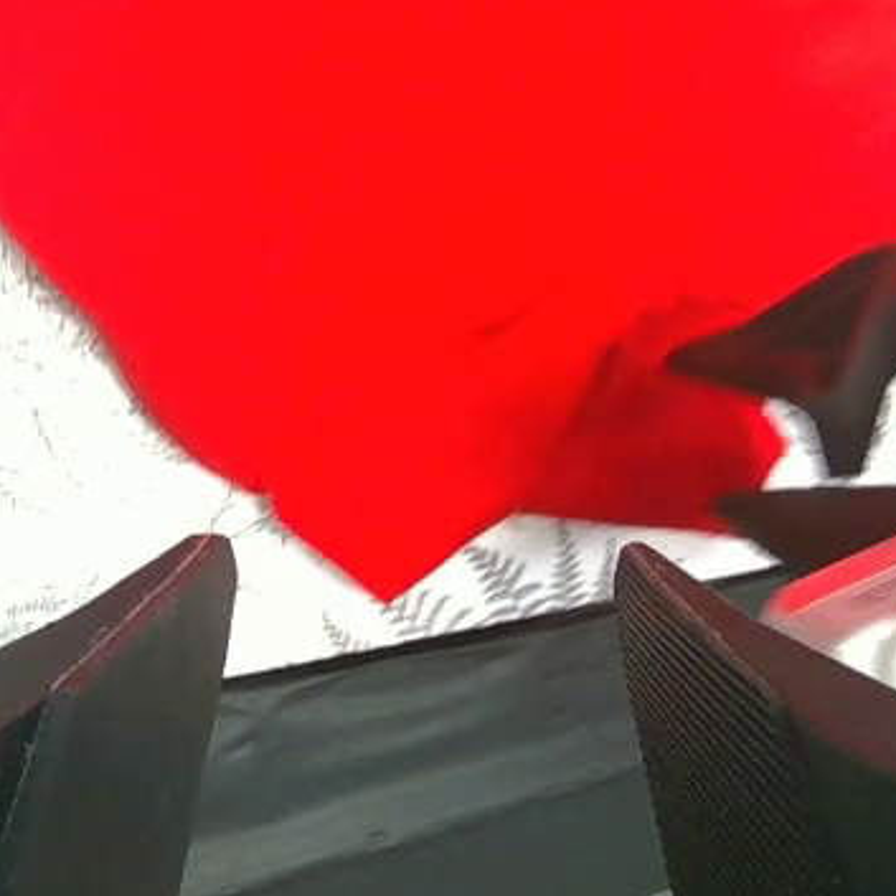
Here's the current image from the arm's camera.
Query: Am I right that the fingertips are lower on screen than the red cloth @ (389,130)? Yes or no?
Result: Yes
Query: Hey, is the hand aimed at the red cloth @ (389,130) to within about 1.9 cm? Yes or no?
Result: No
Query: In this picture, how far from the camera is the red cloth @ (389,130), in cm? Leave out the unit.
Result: 28.8
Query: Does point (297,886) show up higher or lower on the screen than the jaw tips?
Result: Lower
